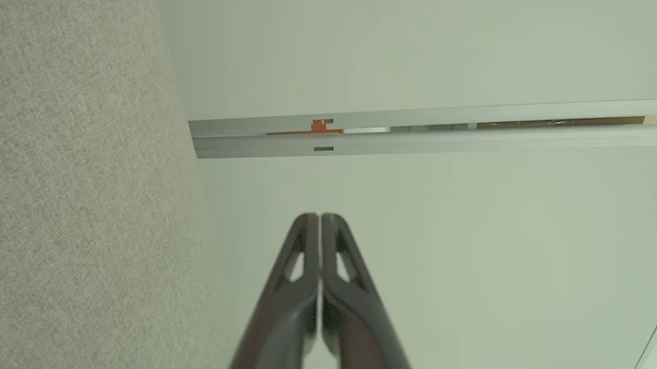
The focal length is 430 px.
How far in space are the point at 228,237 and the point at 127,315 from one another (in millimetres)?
594

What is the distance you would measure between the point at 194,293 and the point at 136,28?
0.757 feet

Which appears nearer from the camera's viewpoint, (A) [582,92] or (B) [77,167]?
(B) [77,167]

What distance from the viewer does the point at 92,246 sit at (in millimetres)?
235

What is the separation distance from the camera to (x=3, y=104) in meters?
0.178

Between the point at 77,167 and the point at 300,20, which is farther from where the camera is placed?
the point at 300,20

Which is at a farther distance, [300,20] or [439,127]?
[439,127]

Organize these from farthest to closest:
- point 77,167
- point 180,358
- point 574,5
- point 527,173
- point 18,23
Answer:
1. point 527,173
2. point 574,5
3. point 180,358
4. point 77,167
5. point 18,23

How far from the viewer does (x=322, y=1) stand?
64.3 centimetres

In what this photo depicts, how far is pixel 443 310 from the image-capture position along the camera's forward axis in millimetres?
942

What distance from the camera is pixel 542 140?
2.391 ft

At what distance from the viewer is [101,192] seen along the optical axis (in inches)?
9.69

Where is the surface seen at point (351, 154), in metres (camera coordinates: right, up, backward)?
(0.042, 0.054, -0.765)

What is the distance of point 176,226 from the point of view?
357 millimetres

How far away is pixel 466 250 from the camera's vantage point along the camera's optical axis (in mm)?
859

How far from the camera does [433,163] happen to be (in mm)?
768

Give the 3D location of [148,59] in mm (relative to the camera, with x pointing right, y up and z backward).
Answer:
(-137, 96, -322)

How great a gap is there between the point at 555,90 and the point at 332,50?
0.357 meters

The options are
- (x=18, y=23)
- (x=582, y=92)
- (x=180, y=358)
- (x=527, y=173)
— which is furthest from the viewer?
(x=527, y=173)

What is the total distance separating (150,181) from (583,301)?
3.107 feet

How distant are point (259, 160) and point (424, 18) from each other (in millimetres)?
358

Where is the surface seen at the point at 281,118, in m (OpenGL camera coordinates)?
(-0.080, 0.115, -0.734)

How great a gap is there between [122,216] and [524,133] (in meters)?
0.657
